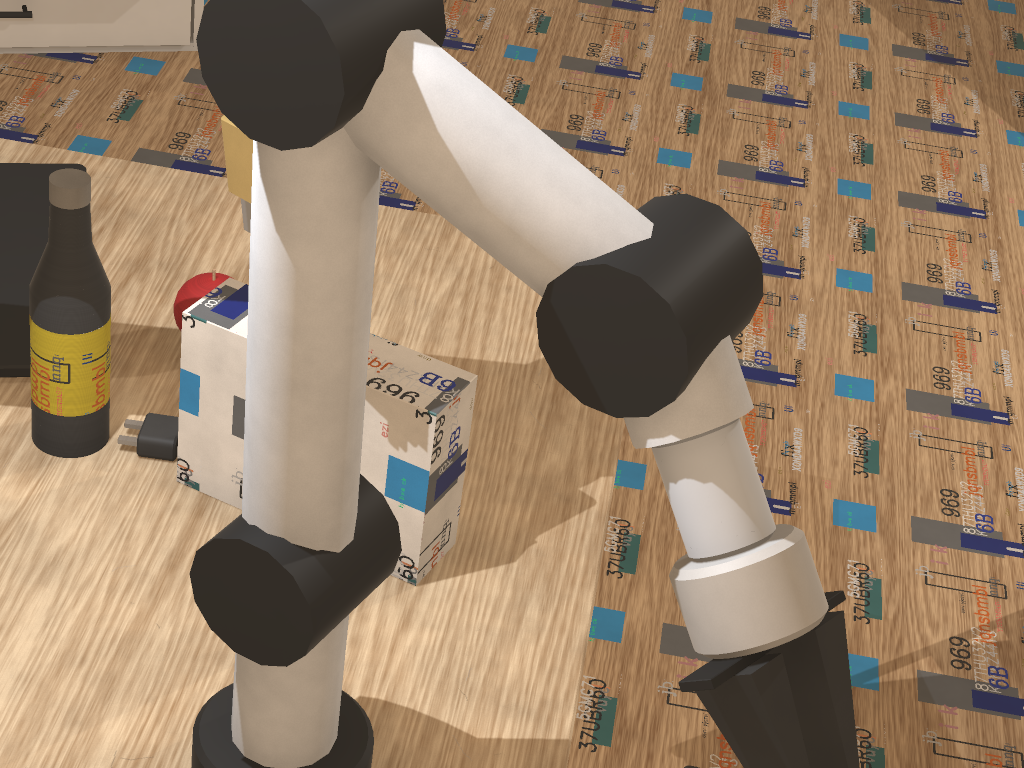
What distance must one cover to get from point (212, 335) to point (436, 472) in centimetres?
19.3

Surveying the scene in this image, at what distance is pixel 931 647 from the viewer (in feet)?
8.041

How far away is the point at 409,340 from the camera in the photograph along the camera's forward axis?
176.7 cm

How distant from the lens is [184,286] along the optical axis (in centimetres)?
170.0

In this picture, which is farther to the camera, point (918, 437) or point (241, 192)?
point (918, 437)

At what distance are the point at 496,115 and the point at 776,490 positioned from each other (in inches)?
67.20

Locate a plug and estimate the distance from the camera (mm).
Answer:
(154, 436), 1574 mm

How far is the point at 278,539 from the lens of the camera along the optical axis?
117.5 centimetres

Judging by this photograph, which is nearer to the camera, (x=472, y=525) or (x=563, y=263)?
(x=563, y=263)

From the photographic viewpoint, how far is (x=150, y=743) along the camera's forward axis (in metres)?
1.333

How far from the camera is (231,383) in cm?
148.7

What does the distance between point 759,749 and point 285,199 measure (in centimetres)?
38.5

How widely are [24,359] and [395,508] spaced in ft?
1.249

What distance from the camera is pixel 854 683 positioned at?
7.808ft

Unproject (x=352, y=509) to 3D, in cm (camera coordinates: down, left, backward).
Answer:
(7.4, 9.4, -119.1)

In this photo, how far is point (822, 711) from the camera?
43.75 inches

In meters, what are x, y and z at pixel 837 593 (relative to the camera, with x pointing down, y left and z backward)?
(0.117, -0.183, -1.135)

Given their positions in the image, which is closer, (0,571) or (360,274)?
(360,274)
